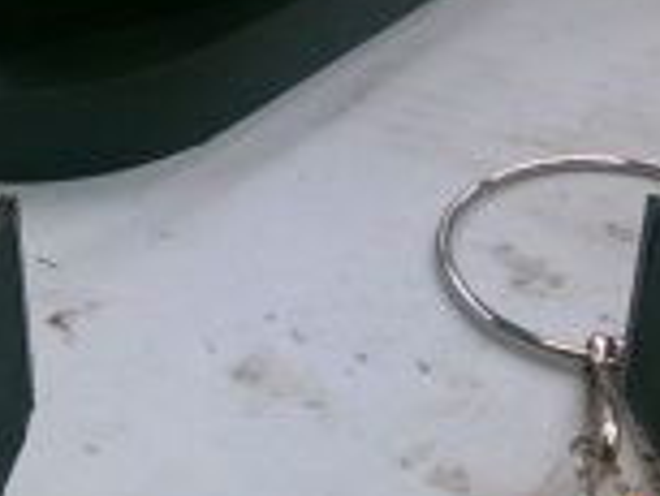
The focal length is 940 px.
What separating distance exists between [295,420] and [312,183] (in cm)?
9.2

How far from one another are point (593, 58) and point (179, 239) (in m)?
0.167

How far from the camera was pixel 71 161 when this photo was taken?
27.2cm

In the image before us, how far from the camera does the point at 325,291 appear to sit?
0.234m

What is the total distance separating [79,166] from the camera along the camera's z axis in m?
0.274

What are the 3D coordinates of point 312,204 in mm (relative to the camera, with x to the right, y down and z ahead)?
(-5, -12, 264)

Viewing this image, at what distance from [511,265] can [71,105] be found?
5.06 inches

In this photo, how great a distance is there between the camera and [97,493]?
0.184 metres

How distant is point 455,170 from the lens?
10.93 inches

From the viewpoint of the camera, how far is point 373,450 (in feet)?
0.636

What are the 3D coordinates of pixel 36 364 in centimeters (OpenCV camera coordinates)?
(-6.9, 2.7, 21.4)

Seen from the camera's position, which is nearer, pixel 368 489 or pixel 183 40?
pixel 368 489

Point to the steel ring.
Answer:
[593, 209]

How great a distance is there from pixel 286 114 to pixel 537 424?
14.6cm

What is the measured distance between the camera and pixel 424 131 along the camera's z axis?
29.6 centimetres

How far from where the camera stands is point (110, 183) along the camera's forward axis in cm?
27.5

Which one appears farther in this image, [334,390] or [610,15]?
[610,15]
